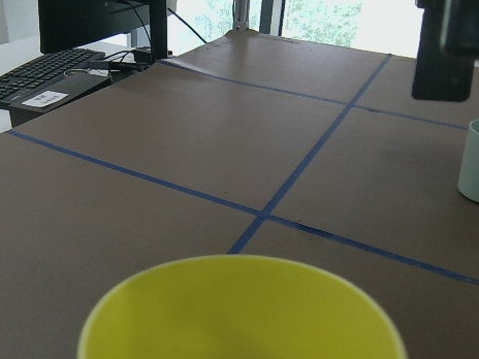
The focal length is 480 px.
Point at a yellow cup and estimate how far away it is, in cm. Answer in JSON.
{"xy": [218, 345], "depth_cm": 16.3}
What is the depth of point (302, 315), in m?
0.16
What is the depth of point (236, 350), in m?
0.16
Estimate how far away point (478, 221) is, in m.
0.53
